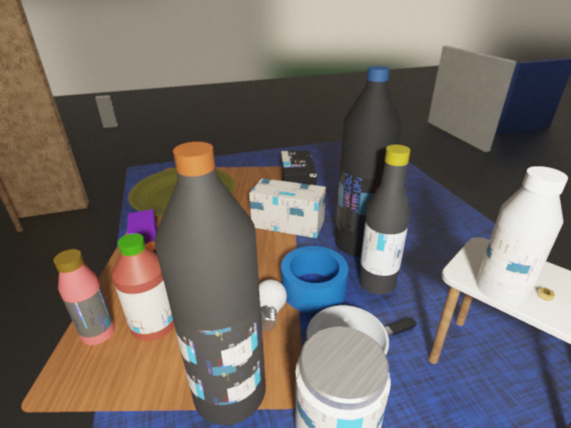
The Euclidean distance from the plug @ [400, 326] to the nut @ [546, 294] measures 19.3 cm.
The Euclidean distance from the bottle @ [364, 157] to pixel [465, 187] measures 207.6 cm.
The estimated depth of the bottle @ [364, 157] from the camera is 56.9 cm.
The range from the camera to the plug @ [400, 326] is 52.5 cm.
